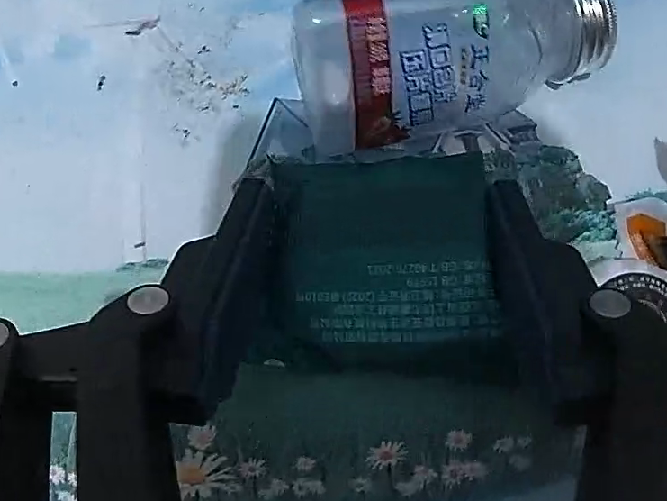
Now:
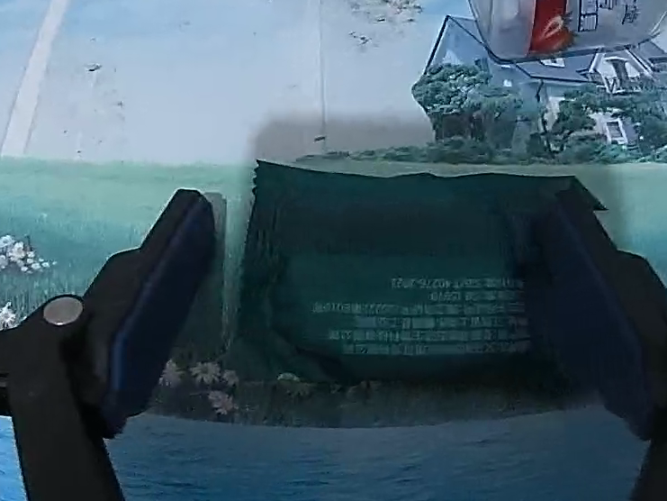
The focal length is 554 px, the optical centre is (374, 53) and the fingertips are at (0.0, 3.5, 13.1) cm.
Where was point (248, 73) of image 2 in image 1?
[75, 174]
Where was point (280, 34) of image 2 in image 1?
[105, 130]
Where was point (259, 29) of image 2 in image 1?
[87, 124]
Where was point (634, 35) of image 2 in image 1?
[485, 114]
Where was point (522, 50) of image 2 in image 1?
[348, 147]
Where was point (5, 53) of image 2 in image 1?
out of view
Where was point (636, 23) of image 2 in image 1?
[484, 107]
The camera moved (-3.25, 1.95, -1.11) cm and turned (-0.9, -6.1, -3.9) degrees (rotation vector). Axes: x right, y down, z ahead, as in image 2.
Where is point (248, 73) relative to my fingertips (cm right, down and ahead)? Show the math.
Same point in image 1: (75, 174)
Lens distortion: too large to triangulate
Depth by eye ≈ 14.7 cm
Right of the camera = (x − centre x) × depth ÷ focal length = (248 − 374) × 14.7 ÷ 554 = -3.3 cm
Down from the camera = (y − centre y) × depth ÷ focal length = (73 − 53) × 14.7 ÷ 554 = 0.5 cm
Offset = (right, down, depth) − fingertips = (-3.3, 0.5, 14.7) − (0.0, 3.5, 13.1) = (-3.3, -3.0, 1.6) cm
Between the fingers? no
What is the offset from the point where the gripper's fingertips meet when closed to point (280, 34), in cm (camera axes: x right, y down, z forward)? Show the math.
Same point in image 1: (105, 130)
Lens distortion: too large to triangulate
Depth by eye ≈ 15.5 cm
Right of the camera = (x − centre x) × depth ÷ focal length = (280 − 374) × 15.5 ÷ 554 = -2.6 cm
Down from the camera = (y − centre y) × depth ÷ focal length = (34 − 53) × 15.5 ÷ 554 = -0.5 cm
Offset = (right, down, depth) − fingertips = (-2.6, -0.5, 15.5) − (0.0, 3.5, 13.1) = (-2.6, -4.0, 2.4) cm
Between the fingers? no
